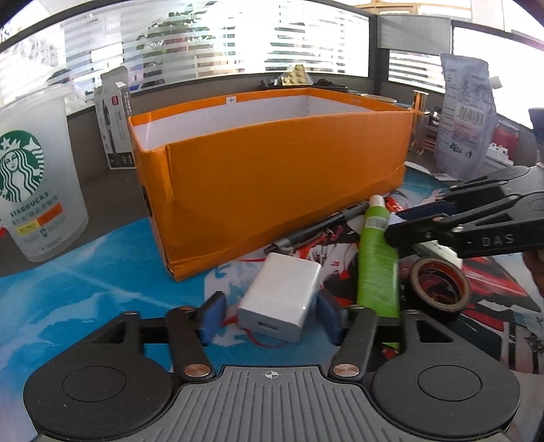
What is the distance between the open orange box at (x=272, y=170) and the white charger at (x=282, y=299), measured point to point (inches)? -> 3.5 in
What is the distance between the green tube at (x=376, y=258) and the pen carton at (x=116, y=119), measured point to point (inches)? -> 16.5 in
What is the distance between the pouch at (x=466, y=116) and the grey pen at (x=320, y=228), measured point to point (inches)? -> 12.7 in
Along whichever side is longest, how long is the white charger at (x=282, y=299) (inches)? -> 2.0 in
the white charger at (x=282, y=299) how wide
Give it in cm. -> 3.6 cm
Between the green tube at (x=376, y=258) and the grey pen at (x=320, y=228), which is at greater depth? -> The grey pen
